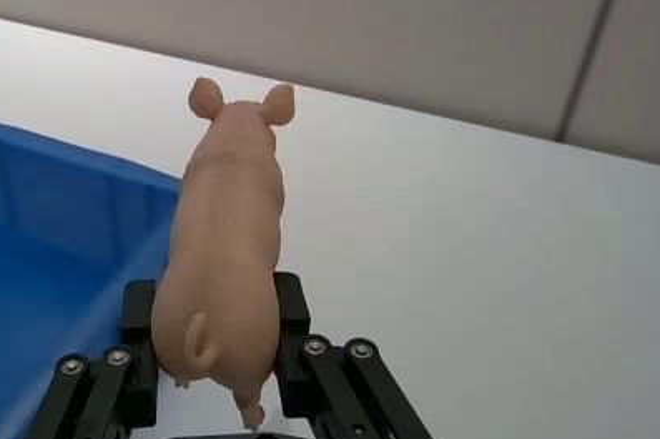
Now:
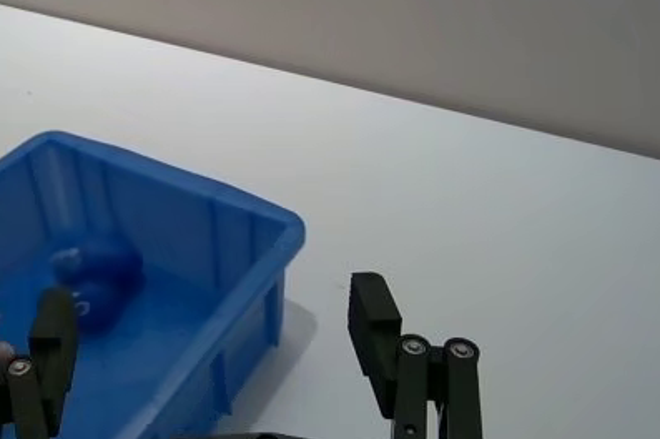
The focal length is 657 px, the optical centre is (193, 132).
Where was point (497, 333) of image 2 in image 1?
[382, 292]
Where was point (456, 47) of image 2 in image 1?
[340, 32]
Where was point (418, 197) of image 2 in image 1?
[308, 172]
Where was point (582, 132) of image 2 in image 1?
[454, 110]
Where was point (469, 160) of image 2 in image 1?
[354, 137]
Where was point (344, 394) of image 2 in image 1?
hidden
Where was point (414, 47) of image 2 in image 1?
[302, 32]
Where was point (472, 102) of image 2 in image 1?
[357, 84]
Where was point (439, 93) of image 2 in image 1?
[326, 77]
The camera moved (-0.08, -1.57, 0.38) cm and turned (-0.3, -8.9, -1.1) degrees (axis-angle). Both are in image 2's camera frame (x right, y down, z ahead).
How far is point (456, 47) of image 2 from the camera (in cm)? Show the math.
Same point in image 1: (340, 32)
Lens distortion: small
With the camera's turn undone = (340, 32) rotated by (0.3, 8.9, 1.1) degrees = (454, 27)
Shift in y = 27 − 47 = -20 px
Pixels from centre = 27 − 132 = -105 px
Depth = (focal length × move down − pixels from centre × move ahead) ÷ shift = (657 × (-1.57) − (-105) × 0.38) ÷ (-20) = (-1031.49 − (-39.9)) ÷ (-20) = -991.59 ÷ (-20) = 49.6 cm
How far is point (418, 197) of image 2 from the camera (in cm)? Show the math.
Same point in image 1: (308, 172)
Lens distortion: small
With the camera's turn undone = (308, 172) rotated by (0.3, 8.9, 1.1) degrees = (416, 173)
Shift in y = 173 − 197 = -24 px
Pixels from centre = 173 − 132 = 41 px
Depth = (focal length × move down − pixels from centre × move ahead) ÷ shift = (657 × (-1.57) − 41 × 0.38) ÷ (-24) = (-1031.49 − 15.58) ÷ (-24) = -1047.07 ÷ (-24) = 43.6 cm
